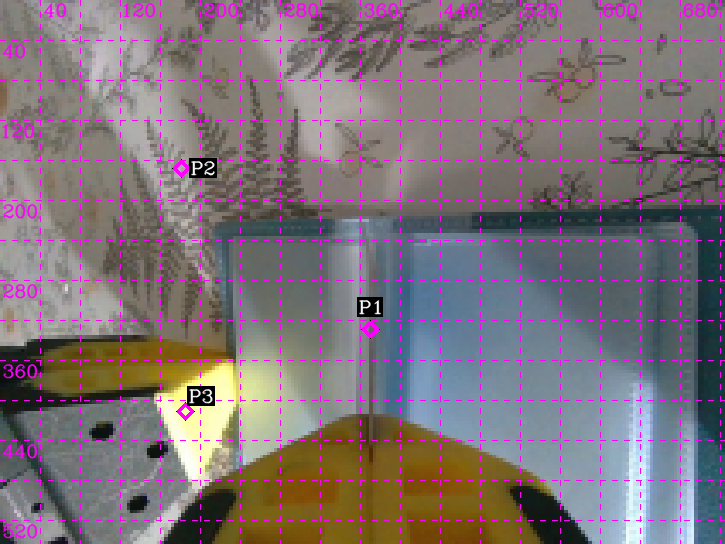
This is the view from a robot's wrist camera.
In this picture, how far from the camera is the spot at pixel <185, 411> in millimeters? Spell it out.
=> One hundred forty-one millimetres.
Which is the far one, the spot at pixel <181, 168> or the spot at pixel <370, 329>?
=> The spot at pixel <181, 168>.
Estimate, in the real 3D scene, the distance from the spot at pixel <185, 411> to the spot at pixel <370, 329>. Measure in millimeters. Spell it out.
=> Sixty-seven millimetres.
